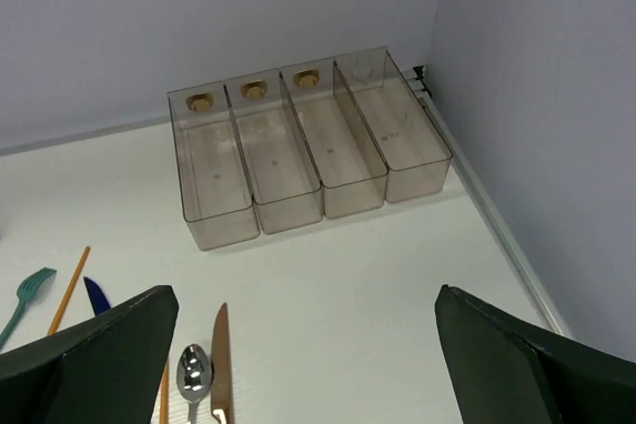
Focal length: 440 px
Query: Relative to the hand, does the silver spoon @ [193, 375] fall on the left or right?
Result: Left.
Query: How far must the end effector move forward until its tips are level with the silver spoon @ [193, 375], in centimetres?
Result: Approx. 9.0 cm.
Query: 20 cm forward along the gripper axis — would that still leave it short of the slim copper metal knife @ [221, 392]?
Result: Nope.
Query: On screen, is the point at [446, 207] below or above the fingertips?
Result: Above.
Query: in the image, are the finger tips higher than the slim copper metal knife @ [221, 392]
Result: Yep.
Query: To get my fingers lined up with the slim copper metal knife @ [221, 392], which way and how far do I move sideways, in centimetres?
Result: 7.9 cm left.
